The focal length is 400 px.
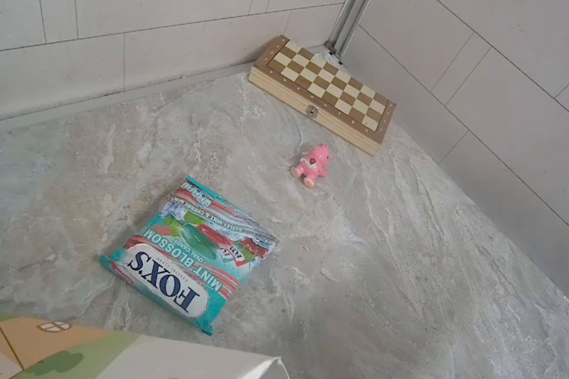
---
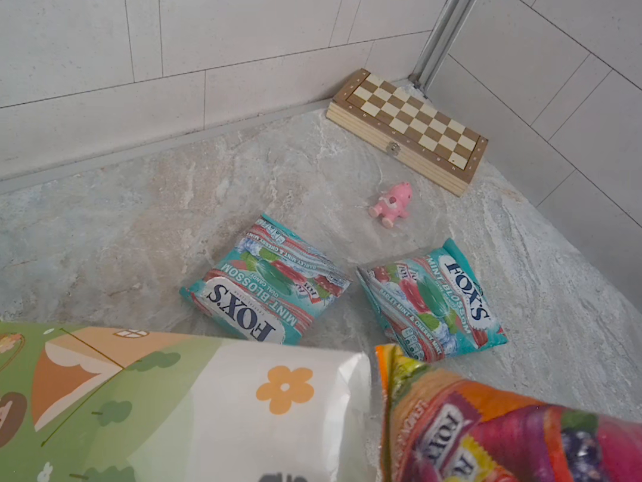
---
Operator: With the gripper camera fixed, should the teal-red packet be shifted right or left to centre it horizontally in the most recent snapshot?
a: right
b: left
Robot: b
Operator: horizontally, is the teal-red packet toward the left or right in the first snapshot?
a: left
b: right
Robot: a
